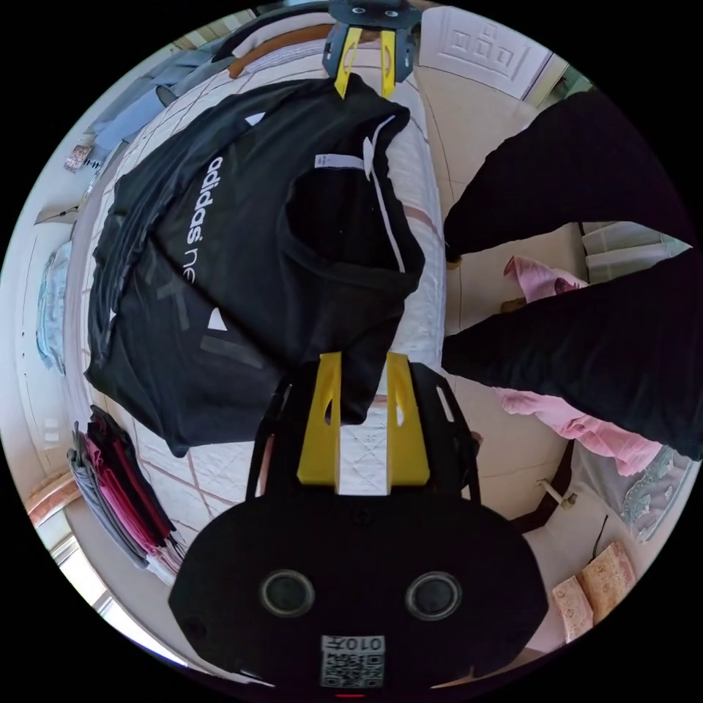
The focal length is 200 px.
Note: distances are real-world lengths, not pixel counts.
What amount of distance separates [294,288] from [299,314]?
19mm

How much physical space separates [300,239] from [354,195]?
0.06 m

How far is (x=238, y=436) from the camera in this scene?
164 millimetres

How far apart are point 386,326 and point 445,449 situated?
100mm

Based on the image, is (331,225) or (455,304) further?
(455,304)

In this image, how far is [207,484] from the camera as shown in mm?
191

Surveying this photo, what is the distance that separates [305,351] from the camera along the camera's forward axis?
14.8cm

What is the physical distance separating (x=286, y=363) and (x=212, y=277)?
104mm

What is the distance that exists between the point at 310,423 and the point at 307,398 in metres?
0.01

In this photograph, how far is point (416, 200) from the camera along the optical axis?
0.457 feet

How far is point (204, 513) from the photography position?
0.673ft

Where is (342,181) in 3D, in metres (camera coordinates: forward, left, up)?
(0.129, 0.011, 0.143)

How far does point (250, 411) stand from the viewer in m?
0.16

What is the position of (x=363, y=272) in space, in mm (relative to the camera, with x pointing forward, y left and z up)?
(137, -6, 61)

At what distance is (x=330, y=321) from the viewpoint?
0.14m

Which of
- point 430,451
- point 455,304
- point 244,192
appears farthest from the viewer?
point 455,304

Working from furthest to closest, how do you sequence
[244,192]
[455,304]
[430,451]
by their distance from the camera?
1. [455,304]
2. [244,192]
3. [430,451]

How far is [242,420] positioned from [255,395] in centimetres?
3.0

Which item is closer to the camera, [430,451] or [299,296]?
[430,451]

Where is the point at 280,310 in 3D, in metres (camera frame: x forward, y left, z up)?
(0.145, 0.056, 0.036)

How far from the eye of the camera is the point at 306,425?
7.8 centimetres

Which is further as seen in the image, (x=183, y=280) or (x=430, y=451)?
(x=183, y=280)

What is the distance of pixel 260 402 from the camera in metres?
0.16
